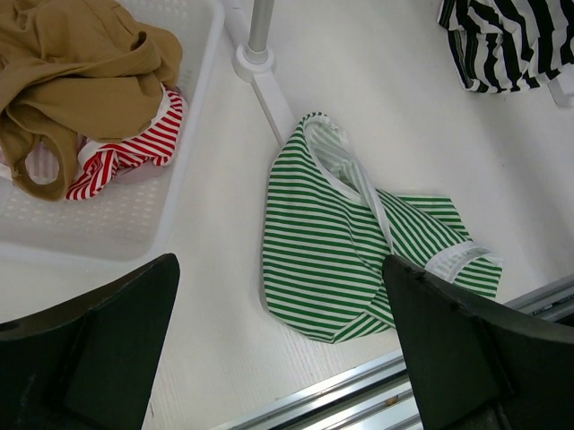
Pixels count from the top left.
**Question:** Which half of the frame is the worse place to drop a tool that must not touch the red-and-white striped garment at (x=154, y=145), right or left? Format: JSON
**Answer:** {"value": "left"}

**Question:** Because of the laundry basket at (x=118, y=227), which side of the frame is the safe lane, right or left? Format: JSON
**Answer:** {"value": "right"}

